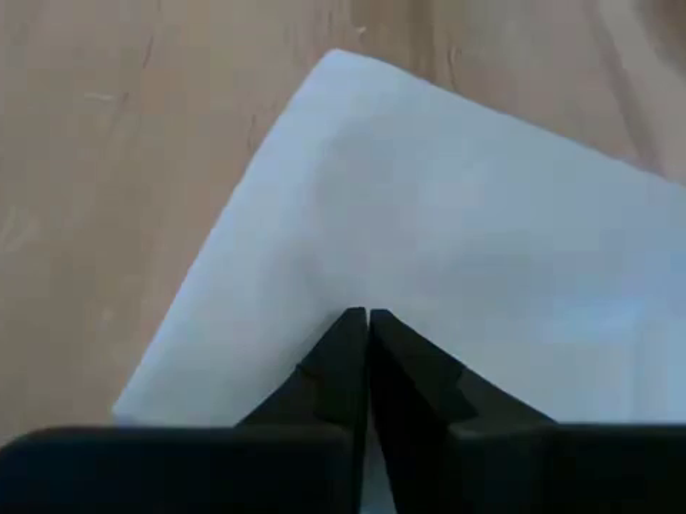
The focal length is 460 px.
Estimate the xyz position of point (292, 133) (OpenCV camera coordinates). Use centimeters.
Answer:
(-1.5, -3.7, 13.8)

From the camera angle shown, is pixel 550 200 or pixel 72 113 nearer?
pixel 72 113

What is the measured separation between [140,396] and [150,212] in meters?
0.044

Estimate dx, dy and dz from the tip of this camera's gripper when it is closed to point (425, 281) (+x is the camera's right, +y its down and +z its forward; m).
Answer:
(0.017, -0.012, 0.021)

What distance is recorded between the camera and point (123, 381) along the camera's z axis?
9.3 centimetres

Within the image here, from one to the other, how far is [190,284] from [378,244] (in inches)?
2.04

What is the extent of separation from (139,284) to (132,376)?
2.0 cm

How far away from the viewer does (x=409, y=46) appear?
0.179m

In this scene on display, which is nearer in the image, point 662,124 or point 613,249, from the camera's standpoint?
point 613,249

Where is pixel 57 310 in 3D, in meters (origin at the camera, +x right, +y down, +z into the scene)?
(-0.059, 0.011, 0.092)

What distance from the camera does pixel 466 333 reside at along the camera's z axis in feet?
0.421

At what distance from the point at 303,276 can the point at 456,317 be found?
44mm

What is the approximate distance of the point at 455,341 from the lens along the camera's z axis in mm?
126

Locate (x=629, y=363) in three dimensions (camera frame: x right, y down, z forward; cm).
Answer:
(8.7, 3.2, 14.4)

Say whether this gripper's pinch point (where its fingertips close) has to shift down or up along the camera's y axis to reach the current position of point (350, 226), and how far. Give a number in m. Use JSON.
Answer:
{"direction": "up", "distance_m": 0.027}

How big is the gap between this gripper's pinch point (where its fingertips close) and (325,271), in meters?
0.022

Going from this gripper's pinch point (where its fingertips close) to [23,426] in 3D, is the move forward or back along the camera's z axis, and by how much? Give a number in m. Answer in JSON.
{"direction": "back", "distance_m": 0.028}

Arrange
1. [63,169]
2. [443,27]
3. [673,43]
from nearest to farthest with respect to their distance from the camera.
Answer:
[63,169] < [443,27] < [673,43]

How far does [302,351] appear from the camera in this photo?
110 millimetres

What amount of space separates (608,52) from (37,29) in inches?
9.68

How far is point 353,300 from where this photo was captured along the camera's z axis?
120 mm

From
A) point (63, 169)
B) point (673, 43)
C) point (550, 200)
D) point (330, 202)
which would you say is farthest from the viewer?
point (673, 43)

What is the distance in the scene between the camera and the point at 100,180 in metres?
0.110

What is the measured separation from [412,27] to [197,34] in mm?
88

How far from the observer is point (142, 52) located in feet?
0.431

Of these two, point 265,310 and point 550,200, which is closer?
point 265,310

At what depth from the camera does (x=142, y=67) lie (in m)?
0.129
